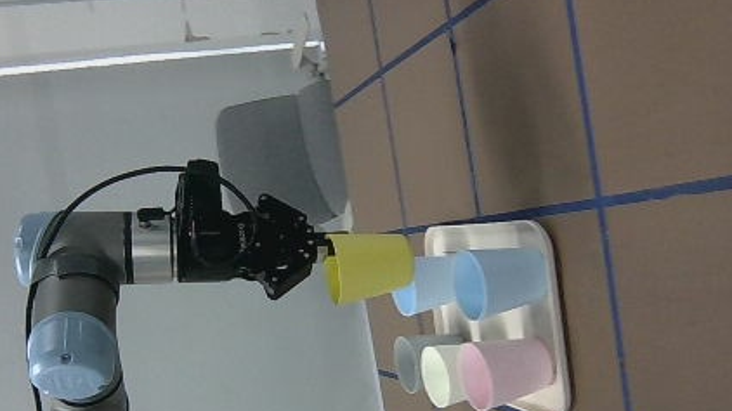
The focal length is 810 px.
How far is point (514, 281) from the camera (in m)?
0.830
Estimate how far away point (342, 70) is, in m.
1.355
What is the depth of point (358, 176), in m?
1.374
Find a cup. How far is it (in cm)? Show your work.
Location: (500, 371)
Opposite edges: (462, 381), (549, 352)
Apparent size = sqrt((549 - 462)^2 + (381 - 352)^2) = 92 px
Physical size ≈ 9.9 cm
Depth = focal length * physical size / apparent size = 810 * 9.9 / 92 = 87.2 cm
